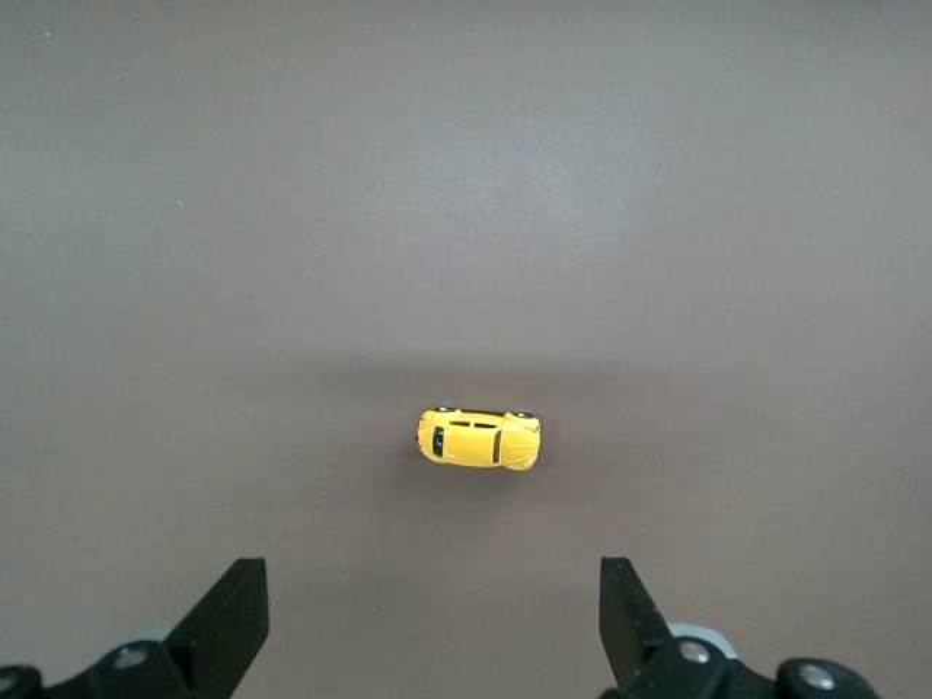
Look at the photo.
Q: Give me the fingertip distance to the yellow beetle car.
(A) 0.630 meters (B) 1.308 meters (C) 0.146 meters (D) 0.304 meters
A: D
